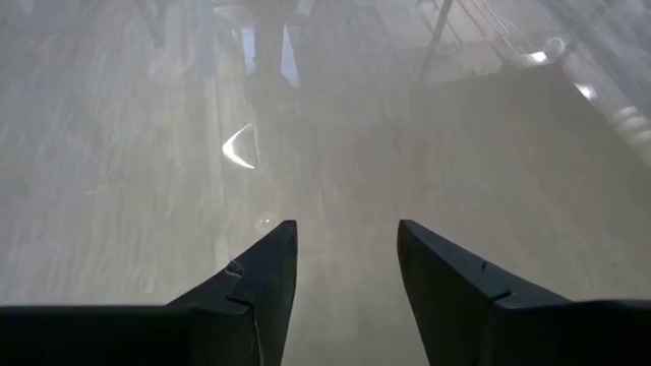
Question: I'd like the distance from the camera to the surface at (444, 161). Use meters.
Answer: roughly 0.197 m

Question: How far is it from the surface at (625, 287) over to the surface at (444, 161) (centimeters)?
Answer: roughly 10.6 cm

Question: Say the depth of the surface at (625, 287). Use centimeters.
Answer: roughly 16.2 cm

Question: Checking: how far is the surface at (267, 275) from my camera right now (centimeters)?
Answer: roughly 6.9 cm

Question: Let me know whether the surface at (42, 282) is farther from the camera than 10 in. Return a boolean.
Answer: false

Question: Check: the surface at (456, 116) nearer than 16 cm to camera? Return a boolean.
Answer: false

